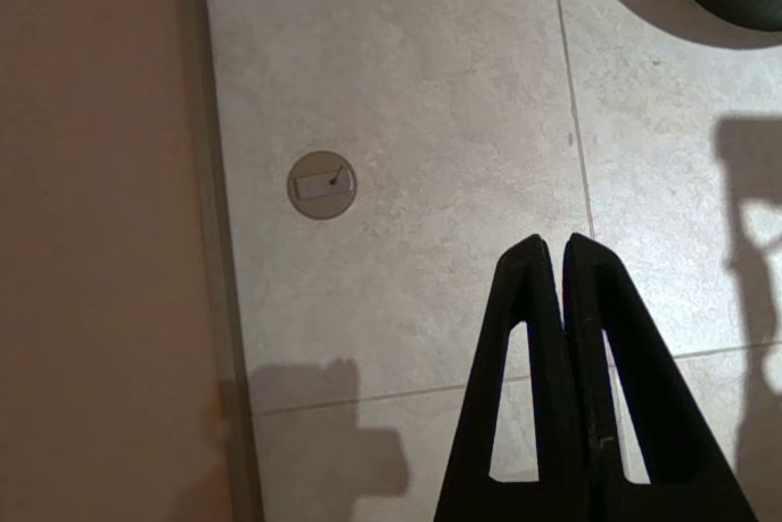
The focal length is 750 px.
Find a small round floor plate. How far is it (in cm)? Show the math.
Pixel: (320, 178)
Edges: (287, 185), (356, 185)
Span in the image = 356 − 287 = 69 px
Actual span ≈ 5.8 cm
Depth = focal length × actual span ÷ span in the image = 750 × 5.8 ÷ 69 = 63.0 cm
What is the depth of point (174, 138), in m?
0.54
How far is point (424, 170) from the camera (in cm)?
63.4
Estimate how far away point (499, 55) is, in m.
0.64
